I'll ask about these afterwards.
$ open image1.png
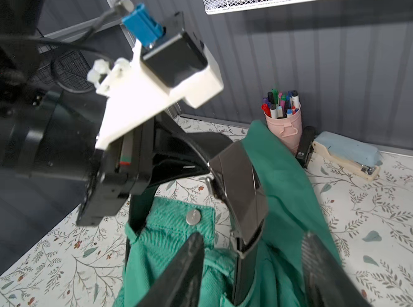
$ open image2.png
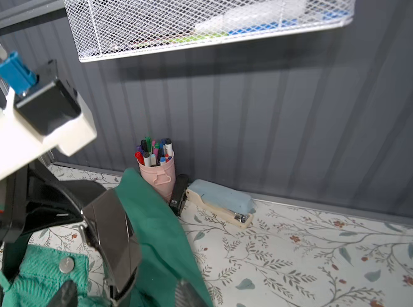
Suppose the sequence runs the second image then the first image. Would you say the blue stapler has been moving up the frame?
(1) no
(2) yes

2

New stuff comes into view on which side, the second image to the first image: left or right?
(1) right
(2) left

2

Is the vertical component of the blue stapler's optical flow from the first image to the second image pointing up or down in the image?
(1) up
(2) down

2

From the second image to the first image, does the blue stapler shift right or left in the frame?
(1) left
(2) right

2

